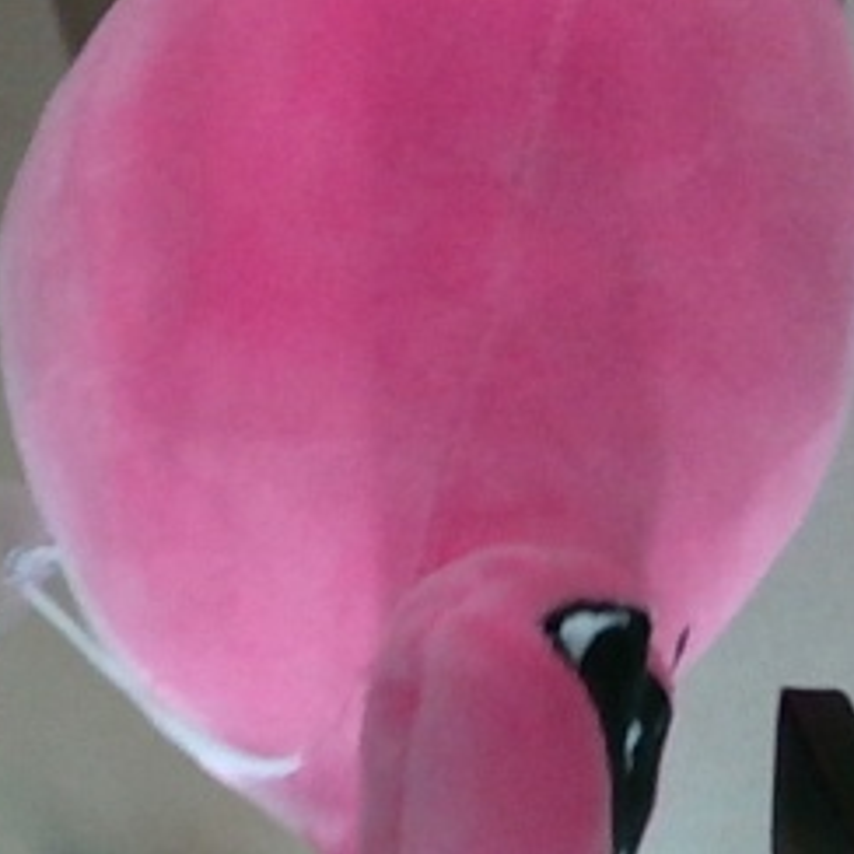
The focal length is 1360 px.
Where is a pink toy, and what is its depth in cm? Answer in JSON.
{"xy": [432, 260], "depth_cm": 16.2}
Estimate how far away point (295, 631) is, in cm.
16.5
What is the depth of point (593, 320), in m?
0.162
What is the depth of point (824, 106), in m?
0.184
